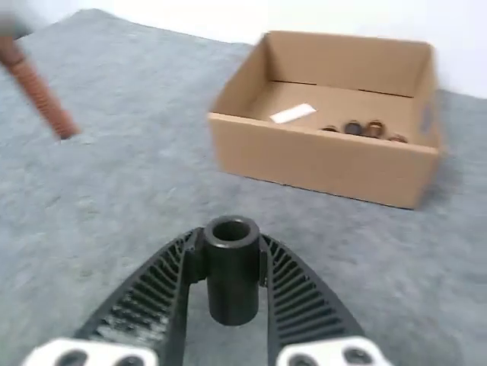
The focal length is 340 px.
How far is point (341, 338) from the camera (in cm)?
7.9
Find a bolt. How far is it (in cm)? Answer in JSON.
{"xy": [34, 85], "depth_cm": 11.5}
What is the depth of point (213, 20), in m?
0.549
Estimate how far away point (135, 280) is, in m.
0.097
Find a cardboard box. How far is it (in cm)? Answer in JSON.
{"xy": [319, 163], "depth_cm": 29.6}
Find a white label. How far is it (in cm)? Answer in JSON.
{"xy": [293, 113], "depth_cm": 40.7}
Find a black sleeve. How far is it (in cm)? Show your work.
Pixel: (232, 275)
Edges: (225, 325), (231, 216)
Span in the image = sqrt((231 - 225)**2 + (325 - 216)**2) = 109 px
Physical span ~ 4.3 cm
Depth = focal length * physical span / span in the image = 340 * 4.3 / 109 = 13.4 cm
